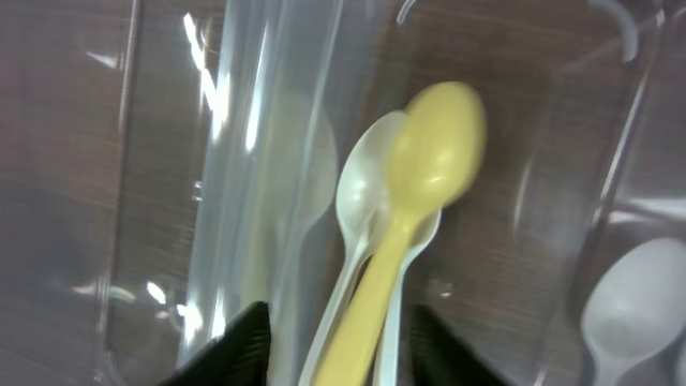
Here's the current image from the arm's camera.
How far are the pincers' tips from the white spoon at column 635, row 311? In centimetres, please.
15.0 centimetres
